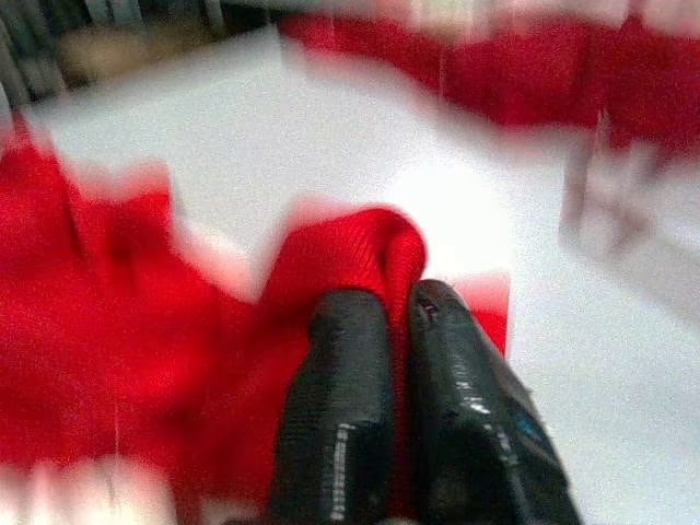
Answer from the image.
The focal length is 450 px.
What's the 3D distance point <575, 277> to point <520, 15>?
approximately 319 mm
Could you figure out which of point <643, 303> and point <378, 105> is farther away?
point <378, 105>
Say the depth of point <509, 65>.
approximately 417 mm
